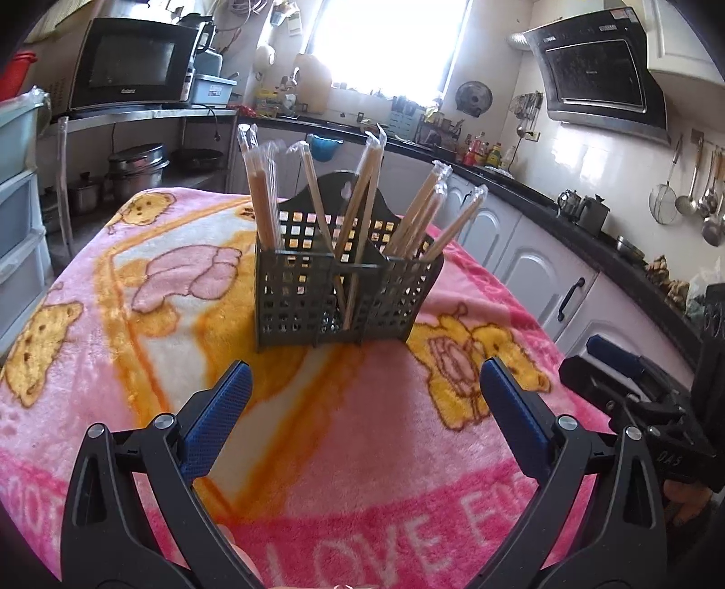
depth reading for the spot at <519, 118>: 1547 millimeters
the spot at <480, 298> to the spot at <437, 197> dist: 245 millimeters
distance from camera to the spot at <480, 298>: 469 millimeters
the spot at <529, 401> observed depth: 76 millimeters
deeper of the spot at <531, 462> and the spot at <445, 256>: the spot at <445, 256>
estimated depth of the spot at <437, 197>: 296 millimeters
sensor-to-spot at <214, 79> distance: 905 millimeters
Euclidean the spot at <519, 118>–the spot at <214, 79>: 2004 millimeters
